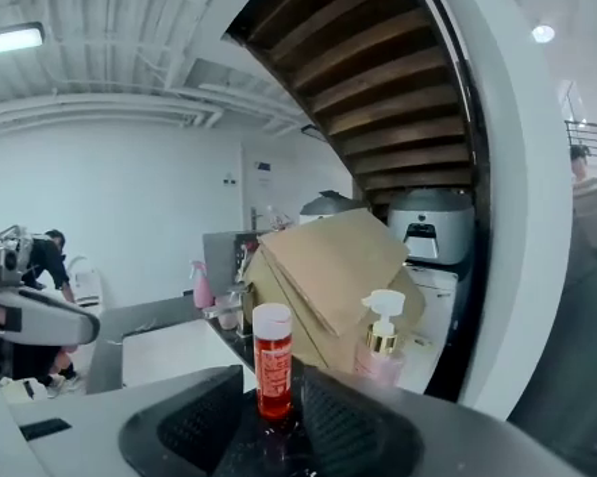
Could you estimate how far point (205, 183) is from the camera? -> Roughly 249 cm
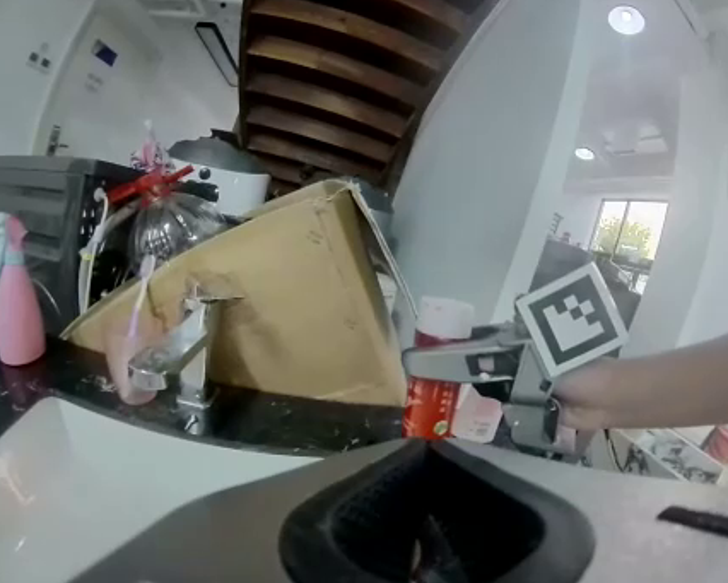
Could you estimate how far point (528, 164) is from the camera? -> Roughly 64 cm
